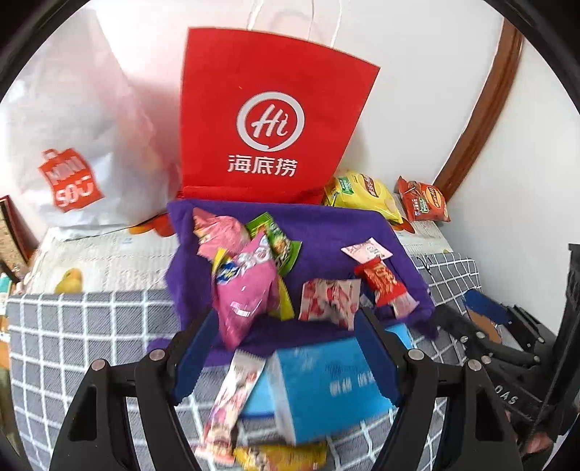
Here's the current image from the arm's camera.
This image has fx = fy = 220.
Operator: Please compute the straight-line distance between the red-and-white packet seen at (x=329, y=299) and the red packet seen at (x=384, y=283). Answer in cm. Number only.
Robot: 8.5
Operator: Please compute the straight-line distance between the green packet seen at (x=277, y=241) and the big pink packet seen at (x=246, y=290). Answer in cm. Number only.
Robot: 8.5
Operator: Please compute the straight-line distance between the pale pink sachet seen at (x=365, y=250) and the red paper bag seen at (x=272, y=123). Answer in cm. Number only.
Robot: 22.8
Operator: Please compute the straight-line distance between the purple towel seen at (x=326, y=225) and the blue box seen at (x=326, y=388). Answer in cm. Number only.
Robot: 25.8
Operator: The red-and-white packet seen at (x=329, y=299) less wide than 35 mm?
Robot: No
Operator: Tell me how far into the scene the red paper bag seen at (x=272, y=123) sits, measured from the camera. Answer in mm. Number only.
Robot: 244
